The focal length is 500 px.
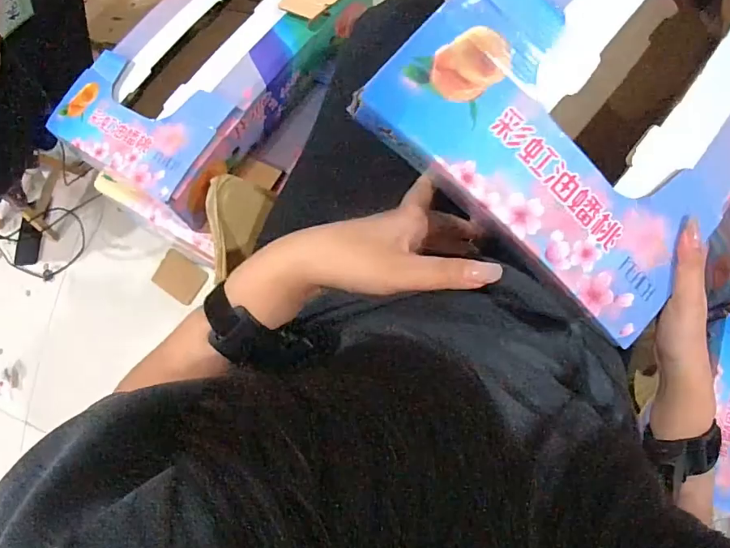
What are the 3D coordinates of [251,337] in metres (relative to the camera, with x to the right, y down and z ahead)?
(-0.074, 0.041, 0.317)

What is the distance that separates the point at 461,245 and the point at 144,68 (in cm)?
45.4

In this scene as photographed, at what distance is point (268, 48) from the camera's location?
539 millimetres

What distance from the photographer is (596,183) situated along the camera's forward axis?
289 mm

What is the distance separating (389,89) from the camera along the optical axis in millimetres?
268

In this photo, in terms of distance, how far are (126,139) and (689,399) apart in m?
0.605

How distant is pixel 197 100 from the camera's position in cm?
51.6

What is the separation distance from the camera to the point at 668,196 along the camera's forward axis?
0.297 meters

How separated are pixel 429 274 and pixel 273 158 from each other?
0.391 m

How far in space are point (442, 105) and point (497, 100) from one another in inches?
1.31

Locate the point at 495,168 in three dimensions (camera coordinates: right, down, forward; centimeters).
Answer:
(7.7, -6.4, 28.5)

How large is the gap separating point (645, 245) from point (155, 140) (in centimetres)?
48.7

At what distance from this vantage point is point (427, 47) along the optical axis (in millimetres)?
264

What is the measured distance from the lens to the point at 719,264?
596 millimetres

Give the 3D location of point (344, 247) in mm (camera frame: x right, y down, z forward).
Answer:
(-13, -17, 312)

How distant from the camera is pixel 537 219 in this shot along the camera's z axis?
29.2 centimetres

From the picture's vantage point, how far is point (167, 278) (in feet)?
3.153

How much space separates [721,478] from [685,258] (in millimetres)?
393
